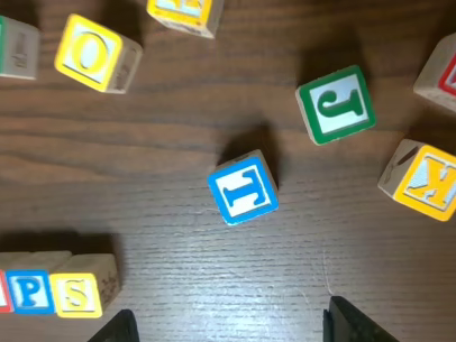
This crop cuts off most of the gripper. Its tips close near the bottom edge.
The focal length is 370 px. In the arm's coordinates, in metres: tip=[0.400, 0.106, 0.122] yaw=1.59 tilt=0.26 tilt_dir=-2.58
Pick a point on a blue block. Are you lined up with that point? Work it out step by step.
Blue block: at (240, 181)
Spot straight below the gripper: (248, 226)
Error right in the image: about -0.005 m
Error up in the image: about 0.024 m
Image right, in the arm's axes = (cos(yaw), sin(yaw)) = (cos(1.59), sin(1.59)) = (-0.019, 1.000)
Image up, in the arm's axes = (-sin(yaw), cos(yaw)) = (-1.000, -0.019)
Move = error right * image right + error up * image up = -0.005 * (-0.019, 1.000) + 0.024 * (-1.000, -0.019) = (-0.024, -0.005) m
New position = tip + move = (0.400, 0.106) + (-0.024, -0.005) = (0.376, 0.101) m
Length of the move = sqrt((-0.024)^2 + (-0.005)^2) = 0.025 m
Lined up (within 0.02 m)? 0.025 >= 0.02, so no
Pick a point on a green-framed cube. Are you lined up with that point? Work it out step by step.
Green-framed cube: at (333, 99)
Spot straight below the gripper: (248, 226)
Error right in the image: about 0.039 m
Error up in the image: about 0.065 m
Image right, in the arm's axes = (cos(yaw), sin(yaw)) = (cos(1.59), sin(1.59)) = (-0.019, 1.000)
Image up, in the arm's axes = (-sin(yaw), cos(yaw)) = (-1.000, -0.019)
Move = error right * image right + error up * image up = 0.039 * (-0.019, 1.000) + 0.065 * (-1.000, -0.019) = (-0.066, 0.038) m
New position = tip + move = (0.400, 0.106) + (-0.066, 0.038) = (0.334, 0.144) m
Length of the move = sqrt((-0.066)^2 + 0.038^2) = 0.076 m
Lined up (within 0.02 m)? 0.076 >= 0.02, so no
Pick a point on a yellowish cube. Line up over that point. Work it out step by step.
Yellowish cube: at (98, 56)
Spot straight below the gripper: (248, 226)
Error right in the image: about -0.077 m
Error up in the image: about 0.087 m
Image right, in the arm's axes = (cos(yaw), sin(yaw)) = (cos(1.59), sin(1.59)) = (-0.019, 1.000)
Image up, in the arm's axes = (-sin(yaw), cos(yaw)) = (-1.000, -0.019)
Move = error right * image right + error up * image up = -0.077 * (-0.019, 1.000) + 0.087 * (-1.000, -0.019) = (-0.086, -0.079) m
New position = tip + move = (0.400, 0.106) + (-0.086, -0.079) = (0.314, 0.027) m
Length of the move = sqrt((-0.086)^2 + (-0.079)^2) = 0.117 m
Lined up to begin with (within 0.02 m)? 0.117 >= 0.02, so no
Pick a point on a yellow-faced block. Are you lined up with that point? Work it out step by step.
Yellow-faced block: at (428, 178)
Spot straight below the gripper: (248, 226)
Error right in the image: about 0.087 m
Error up in the image: about 0.027 m
Image right, in the arm's axes = (cos(yaw), sin(yaw)) = (cos(1.59), sin(1.59)) = (-0.019, 1.000)
Image up, in the arm's axes = (-sin(yaw), cos(yaw)) = (-1.000, -0.019)
Move = error right * image right + error up * image up = 0.087 * (-0.019, 1.000) + 0.027 * (-1.000, -0.019) = (-0.029, 0.086) m
New position = tip + move = (0.400, 0.106) + (-0.029, 0.086) = (0.371, 0.192) m
Length of the move = sqrt((-0.029)^2 + 0.086^2) = 0.091 m
Lined up (within 0.02 m)? 0.091 >= 0.02, so no
